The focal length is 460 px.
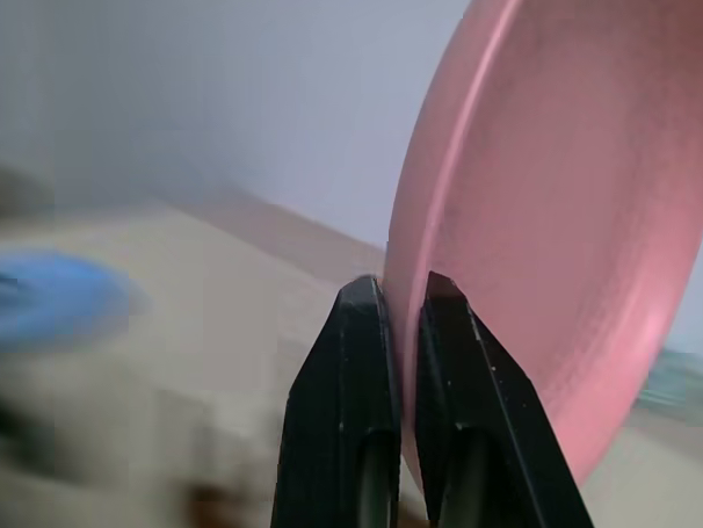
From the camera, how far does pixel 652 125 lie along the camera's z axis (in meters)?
0.163

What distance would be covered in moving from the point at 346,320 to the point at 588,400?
0.487ft

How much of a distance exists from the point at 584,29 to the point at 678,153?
0.086m

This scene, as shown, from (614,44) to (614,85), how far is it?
0.016m

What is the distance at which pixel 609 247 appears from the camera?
180 millimetres

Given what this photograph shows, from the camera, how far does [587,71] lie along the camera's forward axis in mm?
129

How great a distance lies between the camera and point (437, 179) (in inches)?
2.71

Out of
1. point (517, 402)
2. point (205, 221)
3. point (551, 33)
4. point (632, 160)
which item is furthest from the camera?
point (205, 221)

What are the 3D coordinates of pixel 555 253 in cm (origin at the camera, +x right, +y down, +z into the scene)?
(7.0, -0.4, 15.8)

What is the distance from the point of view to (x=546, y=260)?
0.155m

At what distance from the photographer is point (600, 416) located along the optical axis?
17.8 cm

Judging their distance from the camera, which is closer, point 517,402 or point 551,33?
point 517,402

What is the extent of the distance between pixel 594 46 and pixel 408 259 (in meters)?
0.096

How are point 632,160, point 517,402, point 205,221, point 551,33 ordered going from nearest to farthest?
point 517,402 → point 551,33 → point 632,160 → point 205,221

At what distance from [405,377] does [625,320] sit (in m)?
0.155

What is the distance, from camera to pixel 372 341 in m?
0.069

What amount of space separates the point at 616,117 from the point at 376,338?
13.3 centimetres

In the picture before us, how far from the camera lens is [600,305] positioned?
0.185m

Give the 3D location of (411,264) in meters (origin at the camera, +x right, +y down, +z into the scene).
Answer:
(0.009, 0.000, 0.073)

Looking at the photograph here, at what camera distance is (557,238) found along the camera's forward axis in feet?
0.509

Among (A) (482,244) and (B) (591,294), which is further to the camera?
(B) (591,294)

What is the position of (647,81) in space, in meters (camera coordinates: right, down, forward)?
(0.097, -0.060, 0.149)

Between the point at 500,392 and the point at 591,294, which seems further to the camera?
the point at 591,294
